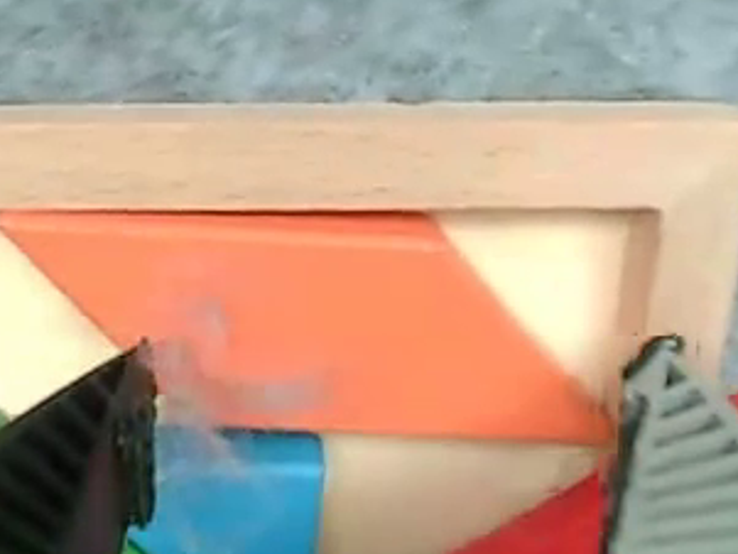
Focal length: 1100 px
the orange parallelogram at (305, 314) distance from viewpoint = 12.6 centimeters
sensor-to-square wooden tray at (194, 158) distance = 11.7 centimeters
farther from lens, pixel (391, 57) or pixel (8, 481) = pixel (391, 57)
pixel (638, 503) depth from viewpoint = 9.8 centimeters
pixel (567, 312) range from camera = 13.5 centimeters
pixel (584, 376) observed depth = 13.8 centimeters
